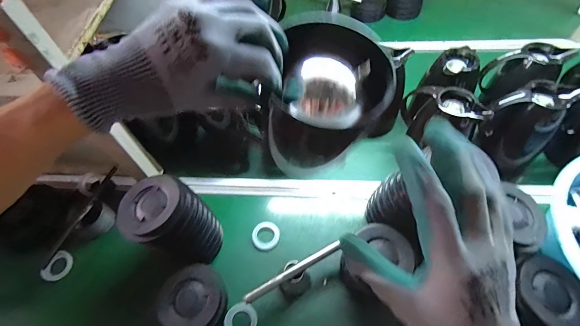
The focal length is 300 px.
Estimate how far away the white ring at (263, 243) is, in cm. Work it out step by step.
Edge pixels: (265, 221), (265, 251)
Actual span ~ 6.5 cm
Span in the image = 251 - 221 = 30 px
Depth = focal length * actual span / span in the image = 300 * 6.5 / 30 = 65.0 cm
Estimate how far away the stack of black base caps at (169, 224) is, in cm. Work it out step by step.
Edge pixels: (120, 200), (223, 236)
Actual span ~ 20.6 cm
Span in the image = sqrt((223 - 120)**2 + (236 - 200)**2) = 109 px
Depth = focal length * actual span / span in the image = 300 * 20.6 / 109 = 56.7 cm
